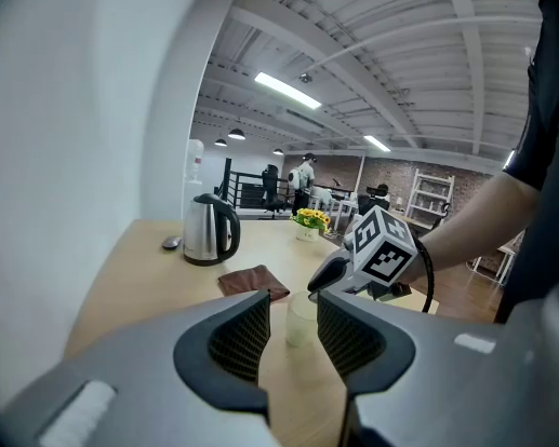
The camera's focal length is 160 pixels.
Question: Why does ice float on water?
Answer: Ice floats because it is less dense than liquid water.

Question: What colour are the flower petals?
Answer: The flower petals are yellow.

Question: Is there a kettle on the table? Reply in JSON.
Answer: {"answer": "yes"}

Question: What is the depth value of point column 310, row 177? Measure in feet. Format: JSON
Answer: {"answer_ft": 10.6}

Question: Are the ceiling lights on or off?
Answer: Switched on

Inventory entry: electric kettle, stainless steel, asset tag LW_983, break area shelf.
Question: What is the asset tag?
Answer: LW_983

